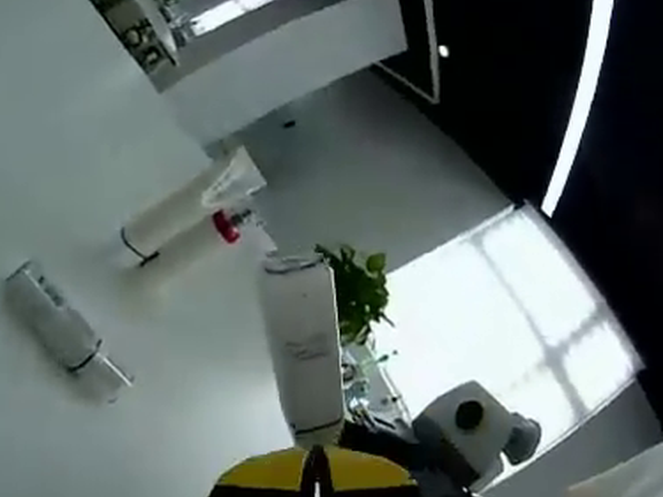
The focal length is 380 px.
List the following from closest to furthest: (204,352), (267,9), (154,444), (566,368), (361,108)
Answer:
1. (154,444)
2. (204,352)
3. (566,368)
4. (267,9)
5. (361,108)

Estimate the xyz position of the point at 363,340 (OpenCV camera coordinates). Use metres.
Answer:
(0.118, 0.333, 1.325)

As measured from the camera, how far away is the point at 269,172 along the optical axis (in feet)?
11.19

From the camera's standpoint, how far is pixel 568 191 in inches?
104.95

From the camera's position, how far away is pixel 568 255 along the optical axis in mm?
2783

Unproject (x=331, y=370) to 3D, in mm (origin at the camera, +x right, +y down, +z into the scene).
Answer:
(0, 51, 152)

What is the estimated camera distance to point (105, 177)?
42.5 cm

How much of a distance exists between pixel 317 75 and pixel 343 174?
92.5 cm

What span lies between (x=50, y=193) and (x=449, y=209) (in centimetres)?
310.2

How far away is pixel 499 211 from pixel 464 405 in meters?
3.14

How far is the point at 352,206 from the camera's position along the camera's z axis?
3.19 meters

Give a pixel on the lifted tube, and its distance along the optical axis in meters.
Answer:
(304, 345), 0.146 meters

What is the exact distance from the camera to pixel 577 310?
257.9 cm

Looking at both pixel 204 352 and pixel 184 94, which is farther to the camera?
pixel 184 94

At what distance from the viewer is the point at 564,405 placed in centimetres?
228.1

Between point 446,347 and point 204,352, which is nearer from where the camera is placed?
point 204,352

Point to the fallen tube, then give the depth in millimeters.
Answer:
[66,333], 203 millimeters

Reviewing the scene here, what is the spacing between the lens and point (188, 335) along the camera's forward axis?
43.8 cm

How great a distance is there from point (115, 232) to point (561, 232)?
339.6cm
